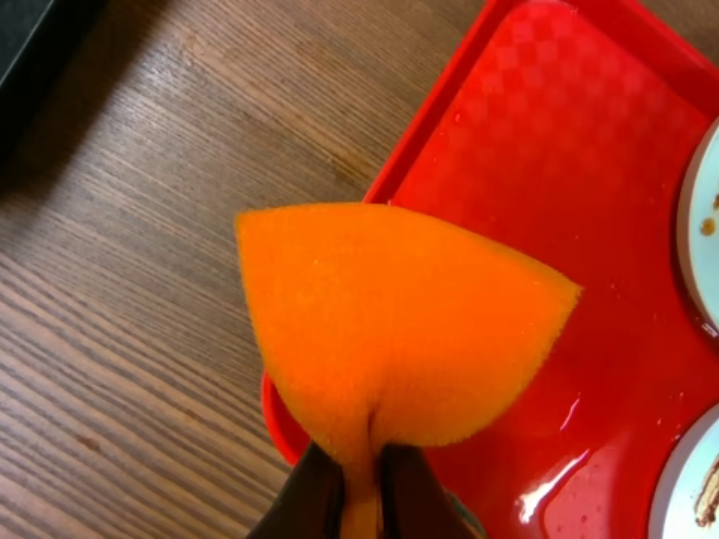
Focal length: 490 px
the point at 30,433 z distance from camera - 22.1 centimeters
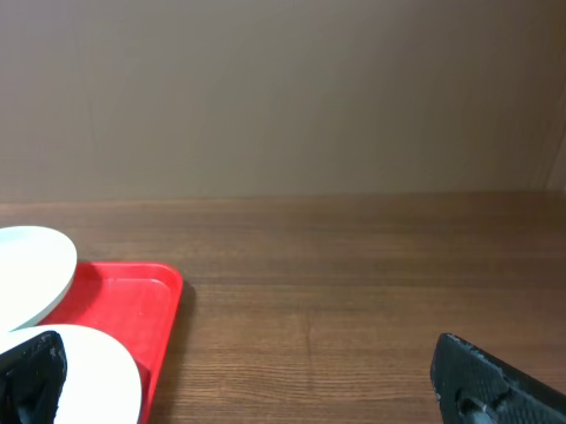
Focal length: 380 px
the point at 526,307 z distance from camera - 39.6 centimeters
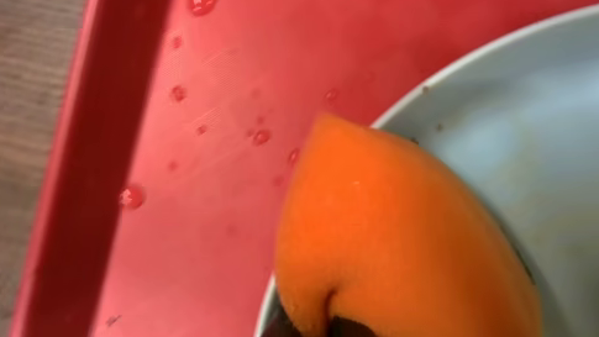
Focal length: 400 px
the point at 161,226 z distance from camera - 12.0 centimeters
